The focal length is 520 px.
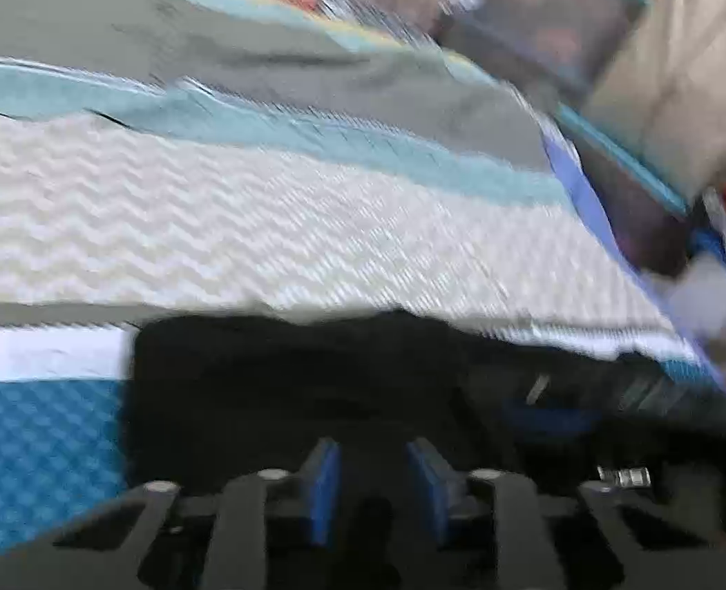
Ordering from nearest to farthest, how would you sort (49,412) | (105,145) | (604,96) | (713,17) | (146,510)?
(146,510), (49,412), (105,145), (713,17), (604,96)

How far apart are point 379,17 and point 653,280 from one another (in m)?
0.74

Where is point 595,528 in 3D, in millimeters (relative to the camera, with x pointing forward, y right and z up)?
(71, 38, -37)

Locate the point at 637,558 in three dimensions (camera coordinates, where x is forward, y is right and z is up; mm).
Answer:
(60, 40, -38)

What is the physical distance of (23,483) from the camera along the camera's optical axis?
0.17 meters

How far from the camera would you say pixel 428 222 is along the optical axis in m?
0.55

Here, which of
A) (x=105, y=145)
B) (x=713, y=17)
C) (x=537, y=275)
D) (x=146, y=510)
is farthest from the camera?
(x=713, y=17)

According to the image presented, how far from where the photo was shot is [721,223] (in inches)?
27.56

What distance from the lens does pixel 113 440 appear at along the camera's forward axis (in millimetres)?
210

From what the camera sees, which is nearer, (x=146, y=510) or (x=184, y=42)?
(x=146, y=510)

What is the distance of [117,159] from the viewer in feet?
1.32

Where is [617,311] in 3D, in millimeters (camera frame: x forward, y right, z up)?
(581, 313, -17)

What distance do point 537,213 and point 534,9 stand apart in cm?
77.0

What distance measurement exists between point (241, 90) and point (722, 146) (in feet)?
2.52

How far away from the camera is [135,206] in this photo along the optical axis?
362 millimetres

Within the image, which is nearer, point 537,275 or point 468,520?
point 468,520

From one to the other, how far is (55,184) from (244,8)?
482mm

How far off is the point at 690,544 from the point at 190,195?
41.5cm

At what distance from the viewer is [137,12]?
1.802ft

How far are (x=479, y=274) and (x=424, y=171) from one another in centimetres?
23.7

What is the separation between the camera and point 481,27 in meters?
1.24

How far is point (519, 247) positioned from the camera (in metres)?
0.61

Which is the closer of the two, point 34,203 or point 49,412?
point 49,412
